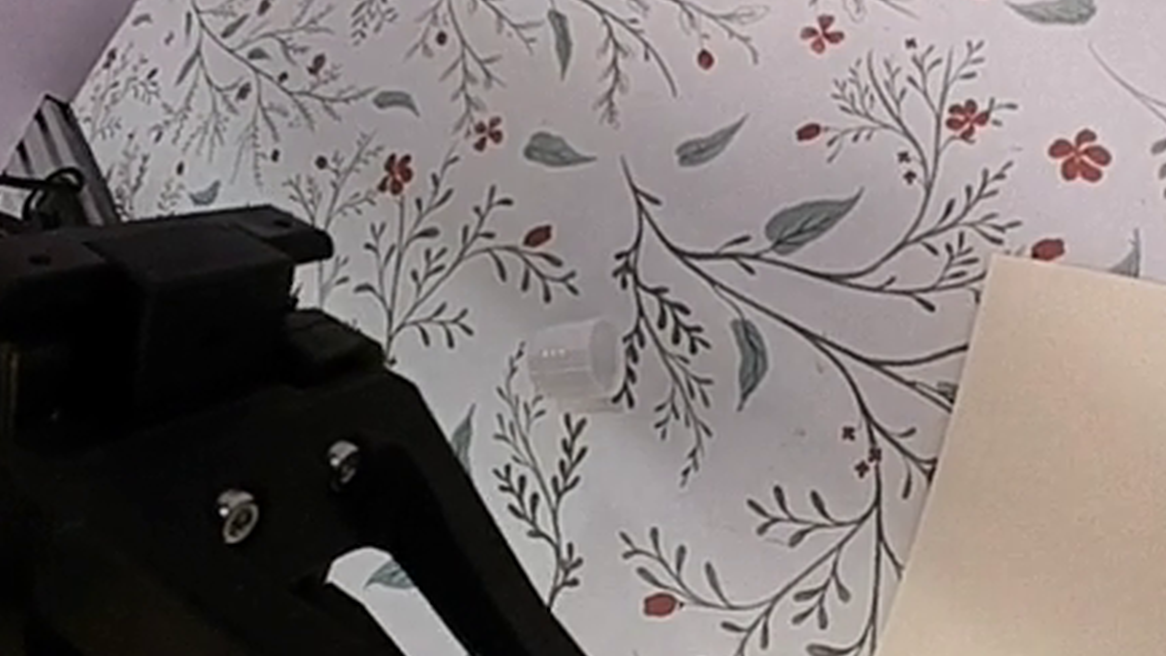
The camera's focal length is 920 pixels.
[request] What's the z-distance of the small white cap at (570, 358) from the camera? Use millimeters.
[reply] Approximately 273mm.
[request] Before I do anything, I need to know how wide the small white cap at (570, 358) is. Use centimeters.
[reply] Best guess: 2.9cm.
